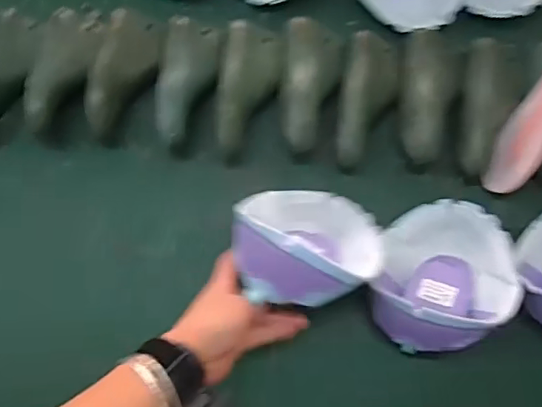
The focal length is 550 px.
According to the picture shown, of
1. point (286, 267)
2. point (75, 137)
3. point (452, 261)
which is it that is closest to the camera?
point (286, 267)

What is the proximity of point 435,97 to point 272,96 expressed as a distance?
0.180 metres

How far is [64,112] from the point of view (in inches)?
24.45

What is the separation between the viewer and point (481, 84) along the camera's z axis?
609mm

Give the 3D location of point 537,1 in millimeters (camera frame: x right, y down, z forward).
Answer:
(306, -231, 629)

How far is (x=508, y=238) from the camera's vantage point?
0.569 metres

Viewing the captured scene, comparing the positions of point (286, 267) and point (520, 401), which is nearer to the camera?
point (286, 267)

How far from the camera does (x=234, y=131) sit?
1.976ft

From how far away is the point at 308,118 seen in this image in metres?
0.583

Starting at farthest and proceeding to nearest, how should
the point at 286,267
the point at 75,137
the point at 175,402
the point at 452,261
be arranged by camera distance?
the point at 75,137
the point at 452,261
the point at 286,267
the point at 175,402

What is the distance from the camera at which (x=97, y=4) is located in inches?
27.42

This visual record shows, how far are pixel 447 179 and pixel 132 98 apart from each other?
0.367m

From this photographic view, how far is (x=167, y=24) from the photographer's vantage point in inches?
25.17

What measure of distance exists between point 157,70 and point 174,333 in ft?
1.055

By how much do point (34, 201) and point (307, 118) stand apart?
0.326m

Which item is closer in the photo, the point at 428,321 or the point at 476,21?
the point at 428,321

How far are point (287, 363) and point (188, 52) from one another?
0.363m

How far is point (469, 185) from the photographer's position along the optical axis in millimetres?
613

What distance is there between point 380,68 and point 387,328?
0.282 metres

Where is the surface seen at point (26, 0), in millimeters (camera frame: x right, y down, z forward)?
(-303, -251, 663)

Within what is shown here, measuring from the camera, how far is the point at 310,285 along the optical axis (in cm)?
49.6

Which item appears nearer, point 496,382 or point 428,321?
point 428,321

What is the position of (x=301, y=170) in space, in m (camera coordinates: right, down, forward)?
(0.036, -0.039, 0.641)
